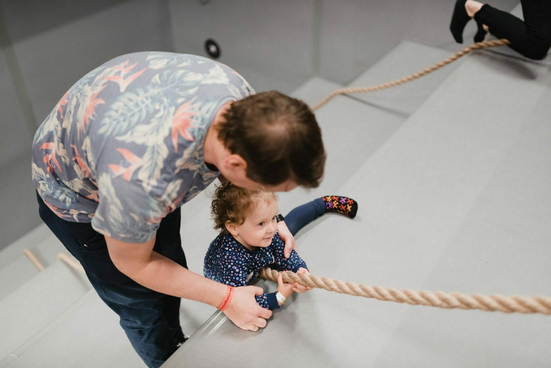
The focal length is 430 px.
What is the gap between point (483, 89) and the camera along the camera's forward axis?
1479 mm

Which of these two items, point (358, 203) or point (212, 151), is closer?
point (212, 151)

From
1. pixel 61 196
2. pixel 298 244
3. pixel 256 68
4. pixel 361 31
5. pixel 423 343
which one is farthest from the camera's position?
pixel 256 68

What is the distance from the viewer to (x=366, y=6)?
2100 millimetres

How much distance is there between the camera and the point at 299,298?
926 millimetres

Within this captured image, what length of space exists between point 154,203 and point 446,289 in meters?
0.67

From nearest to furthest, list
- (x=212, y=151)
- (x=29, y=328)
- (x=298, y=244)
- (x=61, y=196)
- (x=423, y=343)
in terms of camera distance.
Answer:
(x=212, y=151)
(x=61, y=196)
(x=423, y=343)
(x=298, y=244)
(x=29, y=328)

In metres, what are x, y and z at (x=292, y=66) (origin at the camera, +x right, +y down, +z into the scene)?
(0.10, -0.69, 2.49)

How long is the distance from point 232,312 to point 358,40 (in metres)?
1.80

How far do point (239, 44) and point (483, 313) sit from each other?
218cm

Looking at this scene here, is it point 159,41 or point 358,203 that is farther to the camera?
point 159,41

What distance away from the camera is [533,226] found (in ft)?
3.40

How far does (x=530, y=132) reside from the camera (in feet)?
4.25

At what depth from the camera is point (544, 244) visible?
997 mm

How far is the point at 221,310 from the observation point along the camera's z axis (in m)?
0.89

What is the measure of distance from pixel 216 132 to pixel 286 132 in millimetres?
103

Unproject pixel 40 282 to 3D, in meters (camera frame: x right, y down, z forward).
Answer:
(-0.80, 0.34, 1.46)

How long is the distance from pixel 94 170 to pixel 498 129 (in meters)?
1.20

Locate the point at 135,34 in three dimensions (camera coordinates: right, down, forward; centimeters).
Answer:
(-84, -90, 256)

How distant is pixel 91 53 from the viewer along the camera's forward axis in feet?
7.77

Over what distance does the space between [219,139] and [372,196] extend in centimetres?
69

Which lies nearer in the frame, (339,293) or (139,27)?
(339,293)

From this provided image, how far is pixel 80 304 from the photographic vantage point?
3.89ft
